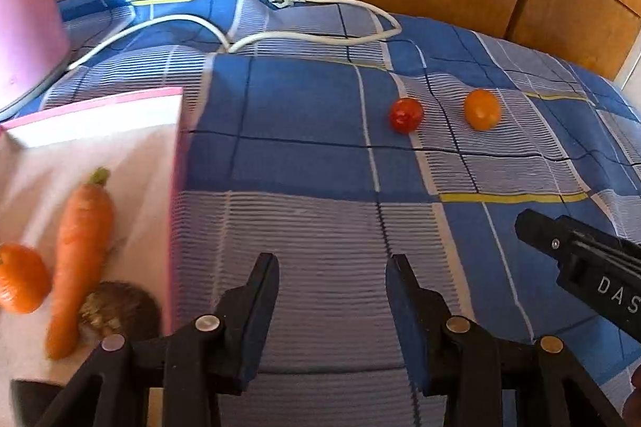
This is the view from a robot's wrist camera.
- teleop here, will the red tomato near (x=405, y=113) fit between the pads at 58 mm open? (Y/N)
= Y
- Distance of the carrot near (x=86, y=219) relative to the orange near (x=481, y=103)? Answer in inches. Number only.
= 11.6
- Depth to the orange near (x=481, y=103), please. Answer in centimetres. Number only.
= 25.2
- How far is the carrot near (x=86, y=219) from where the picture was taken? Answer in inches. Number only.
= 5.1
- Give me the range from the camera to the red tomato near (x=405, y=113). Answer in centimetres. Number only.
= 23.5
